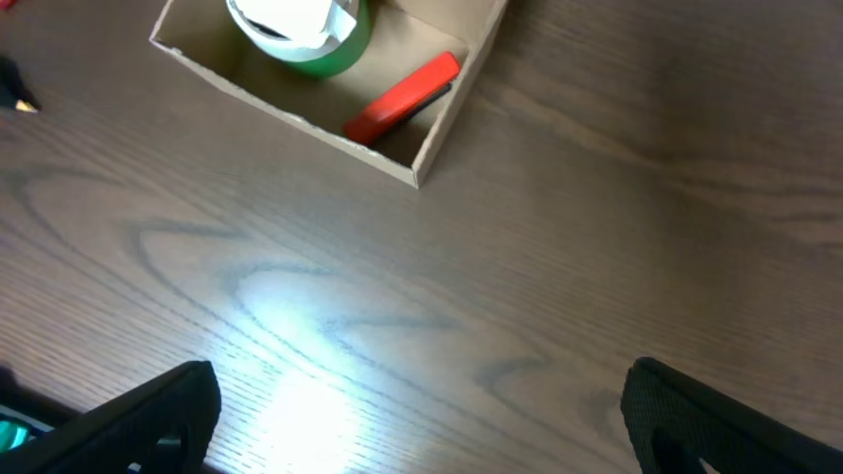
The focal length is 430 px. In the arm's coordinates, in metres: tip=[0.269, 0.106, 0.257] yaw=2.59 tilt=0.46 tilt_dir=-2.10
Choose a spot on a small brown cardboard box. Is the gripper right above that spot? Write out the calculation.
Small brown cardboard box: at (423, 28)
Where the gripper would land: (422, 285)
Offset right in the picture ≈ 0.000 m
Offset up in the picture ≈ 0.220 m
Picture right, in the arm's axes = (cos(yaw), sin(yaw)) = (cos(2.59), sin(2.59)) = (-0.852, 0.524)
Picture up, in the arm's axes = (-sin(yaw), cos(yaw)) = (-0.524, -0.852)
Move = offset right × picture right + offset up × picture up = 0.000 × (-0.852, 0.524) + 0.220 × (-0.524, -0.852) = (-0.115, -0.187) m
New position = tip + move = (0.269, 0.106) + (-0.115, -0.187) = (0.154, -0.081) m
Distance to move = √((-0.115)² + (-0.187)²) = 0.220 m
Lined up (within 0.02 m)? 0.220 ≥ 0.02, so no
